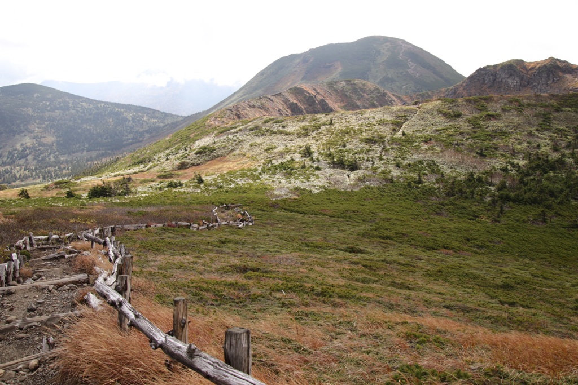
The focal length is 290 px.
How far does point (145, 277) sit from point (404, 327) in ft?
37.5

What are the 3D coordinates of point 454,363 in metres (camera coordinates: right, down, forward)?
(3.90, 4.05, 6.85)

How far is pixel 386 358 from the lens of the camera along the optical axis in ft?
24.6

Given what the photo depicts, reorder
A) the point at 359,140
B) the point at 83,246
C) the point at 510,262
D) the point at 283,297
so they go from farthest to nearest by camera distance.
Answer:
the point at 359,140
the point at 510,262
the point at 83,246
the point at 283,297

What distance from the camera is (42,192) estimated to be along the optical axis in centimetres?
5141

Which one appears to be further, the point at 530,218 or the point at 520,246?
the point at 530,218

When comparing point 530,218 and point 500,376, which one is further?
point 530,218

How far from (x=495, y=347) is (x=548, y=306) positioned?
1185 centimetres

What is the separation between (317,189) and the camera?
49.0 m

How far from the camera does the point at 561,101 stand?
7412cm

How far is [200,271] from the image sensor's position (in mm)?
16141

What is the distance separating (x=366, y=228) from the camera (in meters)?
33.1

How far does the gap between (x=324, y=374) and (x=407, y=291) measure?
39.5 feet

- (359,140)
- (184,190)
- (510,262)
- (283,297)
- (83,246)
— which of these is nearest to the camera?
(283,297)

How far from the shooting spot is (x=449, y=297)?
16125mm

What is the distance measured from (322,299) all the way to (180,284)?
6.62m

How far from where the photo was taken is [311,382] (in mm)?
5676

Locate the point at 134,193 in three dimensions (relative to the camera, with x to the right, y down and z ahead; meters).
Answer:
(-25.15, 0.18, 47.28)

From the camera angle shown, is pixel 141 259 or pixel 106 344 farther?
pixel 141 259

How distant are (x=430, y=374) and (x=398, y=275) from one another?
46.8 feet

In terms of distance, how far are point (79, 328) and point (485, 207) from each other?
47.5 m

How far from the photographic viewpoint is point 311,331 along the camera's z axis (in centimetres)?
945

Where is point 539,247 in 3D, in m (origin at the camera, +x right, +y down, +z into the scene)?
(25.37, 5.59, 29.34)
